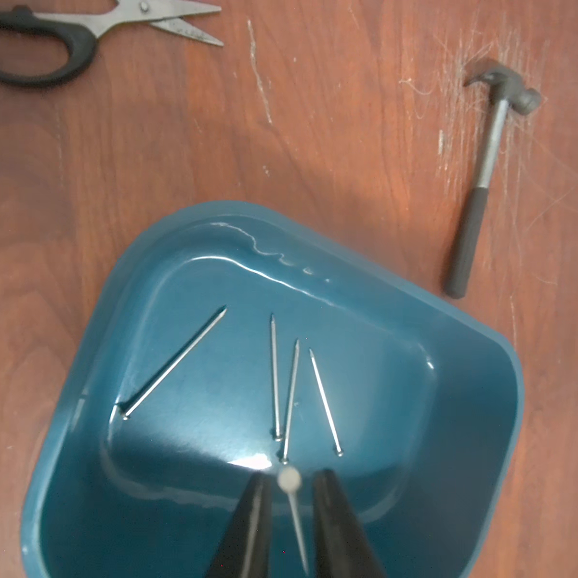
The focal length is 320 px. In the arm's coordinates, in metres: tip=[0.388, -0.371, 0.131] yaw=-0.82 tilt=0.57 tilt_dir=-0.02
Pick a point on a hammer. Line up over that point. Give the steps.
Hammer: at (509, 93)
Where the gripper would land: (224, 369)
Error right in the picture ≈ 0.221 m
Error up in the picture ≈ 0.182 m
Picture right, in the arm's axes = (cos(yaw), sin(yaw)) = (cos(-0.82), sin(-0.82)) = (0.682, -0.731)
Picture up, in the arm's axes = (-sin(yaw), cos(yaw)) = (0.731, 0.682)
Move = error right × picture right + error up × picture up = 0.221 × (0.682, -0.731) + 0.182 × (0.731, 0.682) = (0.284, -0.037) m
Goal = tip + move = (0.388, -0.371) + (0.284, -0.037) = (0.672, -0.408) m
Length of the move = √(0.284² + (-0.037)²) = 0.286 m
Already lined up (within 0.02 m)? 0.286 ≥ 0.02, so no
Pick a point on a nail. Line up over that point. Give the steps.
Nail: at (338, 450)
Where the gripper would land: (224, 369)
Error right in the picture ≈ 0.076 m
Error up in the picture ≈ -0.063 m
Picture right, in the arm's axes = (cos(yaw), sin(yaw)) = (cos(-0.82), sin(-0.82)) = (0.682, -0.731)
Picture up, in the arm's axes = (-sin(yaw), cos(yaw)) = (0.731, 0.682)
Move = error right × picture right + error up × picture up = 0.076 × (0.682, -0.731) + (-0.063) × (0.731, 0.682) = (0.006, -0.099) m
Goal = tip + move = (0.388, -0.371) + (0.006, -0.099) = (0.394, -0.470) m
Length of the move = √(0.006² + (-0.099)²) = 0.099 m
Already lined up (within 0.02 m)? 0.099 ≥ 0.02, so no
